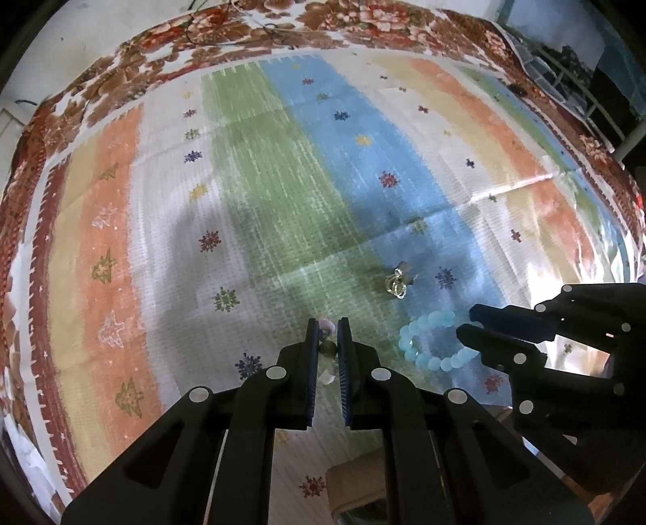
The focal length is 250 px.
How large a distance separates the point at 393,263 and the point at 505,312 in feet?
0.370

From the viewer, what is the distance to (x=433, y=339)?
19.6 centimetres

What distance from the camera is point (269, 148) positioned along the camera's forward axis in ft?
0.815

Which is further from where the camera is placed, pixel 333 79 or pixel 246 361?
pixel 333 79

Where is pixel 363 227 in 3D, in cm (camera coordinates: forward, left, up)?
(22.4, -3.4, 3.6)

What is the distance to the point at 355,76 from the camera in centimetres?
32.9

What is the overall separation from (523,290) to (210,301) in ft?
1.052

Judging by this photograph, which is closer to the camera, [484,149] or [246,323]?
[246,323]

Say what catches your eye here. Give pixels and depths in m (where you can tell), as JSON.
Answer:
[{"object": "pale blue bead bracelet", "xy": [434, 343]}, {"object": "striped cloth", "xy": [258, 194], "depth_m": 0.227}, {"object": "clasp-like fitting", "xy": [398, 282], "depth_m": 0.210}]

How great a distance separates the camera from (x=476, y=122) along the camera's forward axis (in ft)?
1.060

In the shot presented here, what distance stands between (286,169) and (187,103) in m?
0.232

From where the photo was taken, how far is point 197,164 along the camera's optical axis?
234 millimetres

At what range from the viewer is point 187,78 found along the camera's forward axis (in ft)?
0.998

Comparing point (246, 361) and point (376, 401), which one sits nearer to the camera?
point (376, 401)

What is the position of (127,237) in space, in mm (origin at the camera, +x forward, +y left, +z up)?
(197, 210, 31)

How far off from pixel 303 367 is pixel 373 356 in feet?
0.091

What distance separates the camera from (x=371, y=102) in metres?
0.298

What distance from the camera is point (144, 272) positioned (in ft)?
0.618
